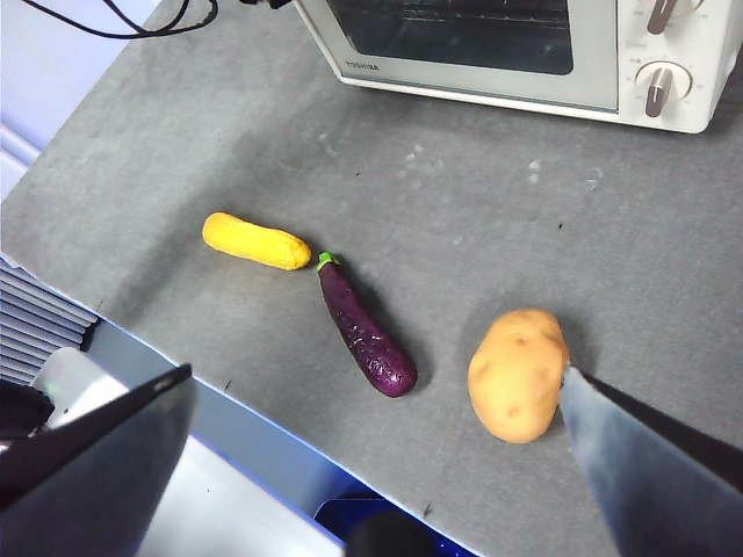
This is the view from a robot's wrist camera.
(1) How should I move, left or right, to get my gripper in line with the yellow corn?
Solution: left
(2) How far must I push the gripper forward so the fingertips line up with the purple aubergine? Use metres. Just the number.
Solution: 0.262
(3) how far ahead along the gripper direction is the yellow corn
Use metres. Just the number.
Solution: 0.379
(4) In gripper-forward terms, how far away is the potato from the tips? Use metres. Just the number.
Solution: 0.181
(5) The purple aubergine on the left side of the tool?
Solution: yes
